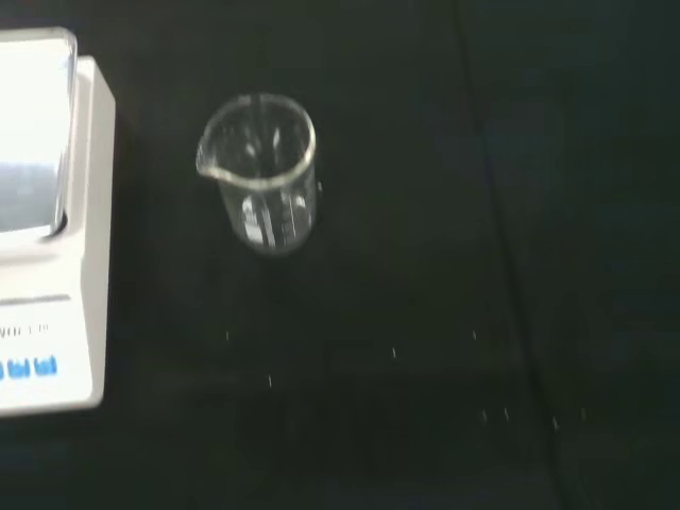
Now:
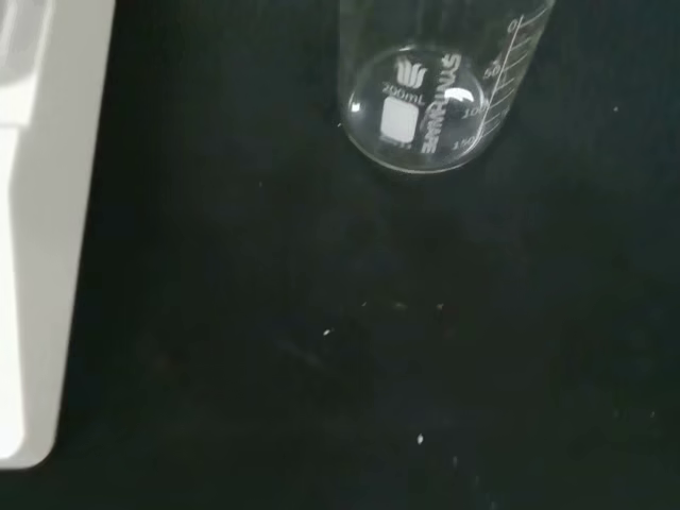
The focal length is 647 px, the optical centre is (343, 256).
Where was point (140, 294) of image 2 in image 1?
[137, 323]
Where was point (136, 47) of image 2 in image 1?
[127, 193]
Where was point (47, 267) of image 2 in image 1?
[95, 314]
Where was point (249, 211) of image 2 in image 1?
[188, 278]
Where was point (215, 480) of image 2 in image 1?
[177, 405]
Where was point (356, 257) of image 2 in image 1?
[242, 297]
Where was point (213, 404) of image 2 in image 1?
[174, 371]
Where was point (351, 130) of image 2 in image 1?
[238, 232]
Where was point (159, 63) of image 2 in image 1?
[140, 201]
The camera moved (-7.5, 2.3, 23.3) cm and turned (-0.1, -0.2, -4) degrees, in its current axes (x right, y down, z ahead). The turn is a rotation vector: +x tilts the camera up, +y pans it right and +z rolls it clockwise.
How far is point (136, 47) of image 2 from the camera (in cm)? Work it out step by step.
In image 1: (127, 193)
Lens distortion: small
Without the rotation = (127, 193) rotated by (0.1, 0.2, 4) degrees = (134, 177)
Parallax in y = 177 − 47 = 130 px
Pixels from centre = 177 − 256 = -79 px
Depth = (focal length × move down − pixels from centre × move ahead) / parallax = (647 × 2.3 − (-79) × 23.3) / 130 = (1488.1 − (-1840.7)) / 130 = 3328.8 / 130 = 25.6 cm
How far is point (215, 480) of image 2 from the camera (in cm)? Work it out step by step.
In image 1: (177, 405)
Lens distortion: small
Without the rotation = (177, 405) rotated by (0.1, 0.2, 4) degrees = (170, 392)
Parallax in y = 392 − 480 = -88 px
Pixels from centre = 392 − 256 = 136 px
Depth = (focal length × move down − pixels from centre × move ahead) / parallax = (647 × 2.3 − 136 × 23.3) / (-88) = (1488.1 − 3168.8) / (-88) = -1680.7 / (-88) = 19.1 cm
